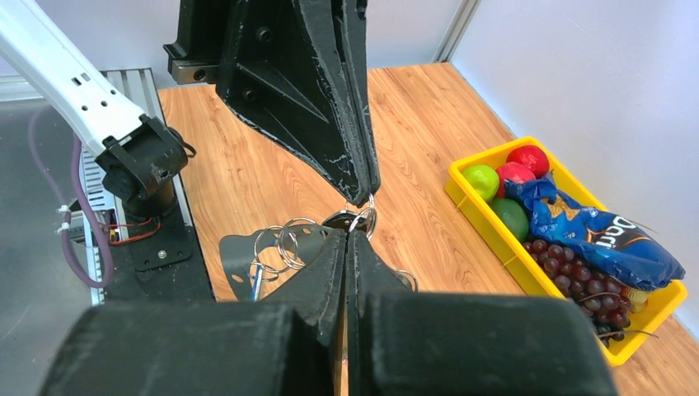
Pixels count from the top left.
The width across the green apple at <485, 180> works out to 6 cm.
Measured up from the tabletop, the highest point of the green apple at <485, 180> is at 7 cm.
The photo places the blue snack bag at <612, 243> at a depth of 55 cm.
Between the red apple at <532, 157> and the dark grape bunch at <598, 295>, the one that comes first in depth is the dark grape bunch.
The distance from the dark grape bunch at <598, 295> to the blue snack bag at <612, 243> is 11 cm.
